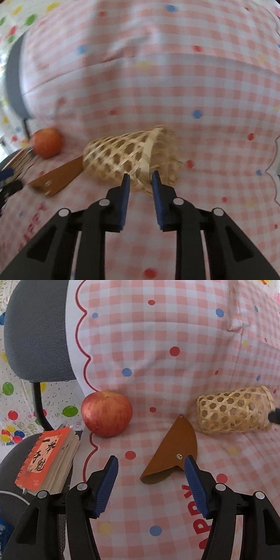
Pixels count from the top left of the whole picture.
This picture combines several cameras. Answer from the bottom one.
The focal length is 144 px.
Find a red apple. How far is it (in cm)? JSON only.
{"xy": [106, 413], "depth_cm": 19.1}
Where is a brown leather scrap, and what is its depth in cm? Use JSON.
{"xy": [172, 453], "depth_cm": 17.6}
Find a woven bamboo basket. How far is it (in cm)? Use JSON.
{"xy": [232, 413], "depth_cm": 18.6}
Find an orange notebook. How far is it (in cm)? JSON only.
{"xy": [47, 457], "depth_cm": 14.2}
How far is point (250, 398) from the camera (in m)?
0.190
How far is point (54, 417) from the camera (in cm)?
38.1
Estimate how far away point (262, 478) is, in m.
0.154
